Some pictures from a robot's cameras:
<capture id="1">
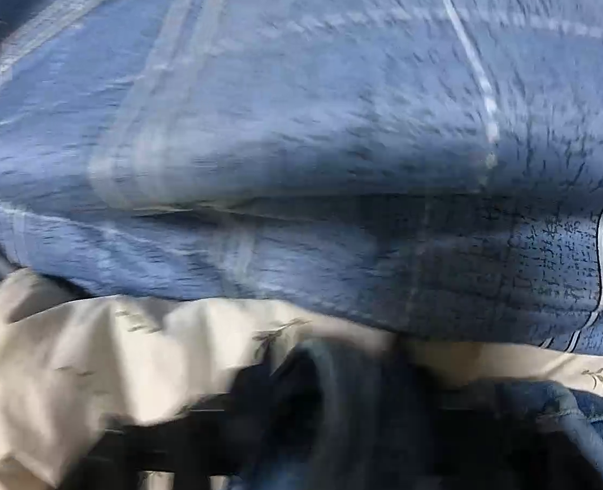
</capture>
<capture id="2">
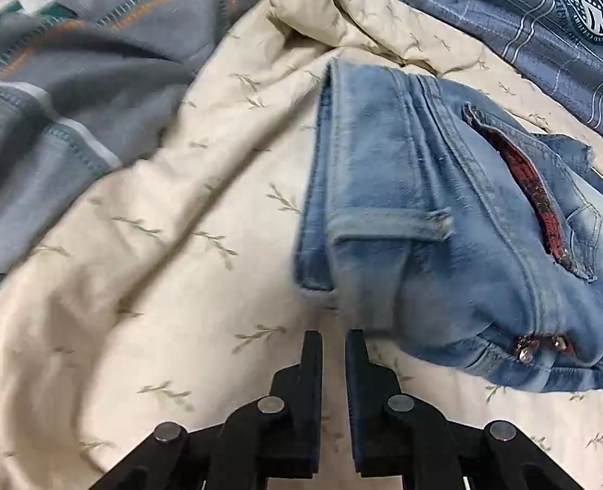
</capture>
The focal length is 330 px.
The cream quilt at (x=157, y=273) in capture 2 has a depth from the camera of 14.9 cm.
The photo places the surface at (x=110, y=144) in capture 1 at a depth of 9.2 cm.
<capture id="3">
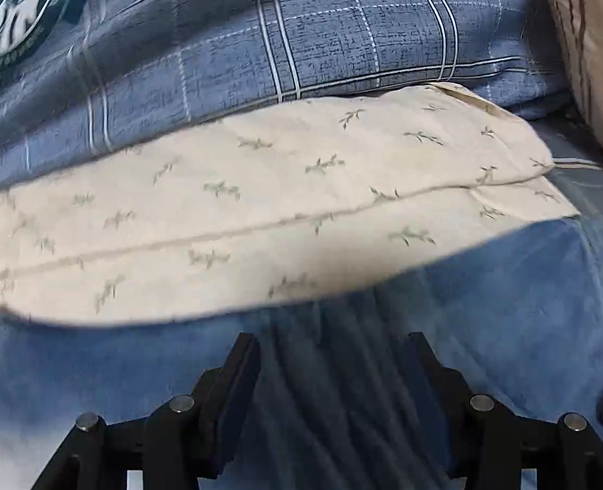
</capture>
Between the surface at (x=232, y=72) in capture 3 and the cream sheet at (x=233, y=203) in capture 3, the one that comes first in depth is the cream sheet at (x=233, y=203) in capture 3.
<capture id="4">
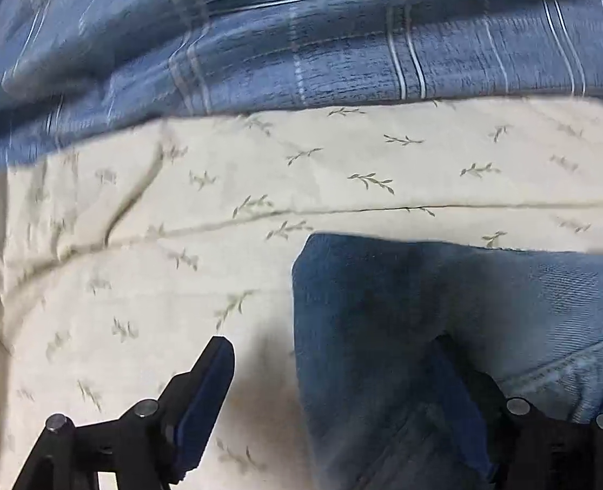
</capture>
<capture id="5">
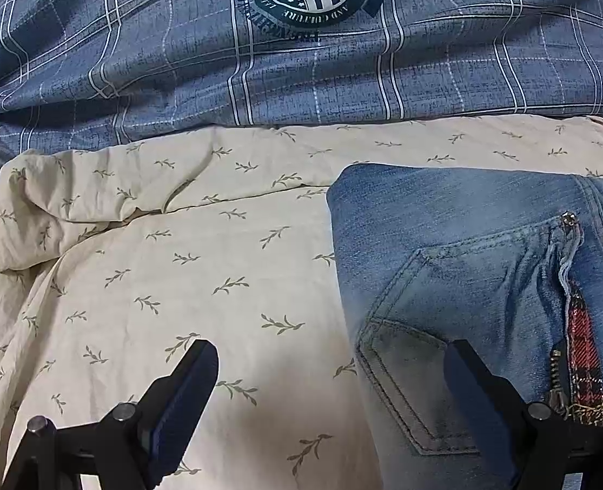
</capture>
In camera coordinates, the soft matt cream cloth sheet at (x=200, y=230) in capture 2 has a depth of 16.3 cm.
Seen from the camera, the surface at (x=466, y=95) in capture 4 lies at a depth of 21.3 cm.
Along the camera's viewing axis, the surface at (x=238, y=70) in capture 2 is 20.4 cm out.
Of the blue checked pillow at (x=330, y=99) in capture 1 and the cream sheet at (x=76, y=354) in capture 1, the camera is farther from the cream sheet.
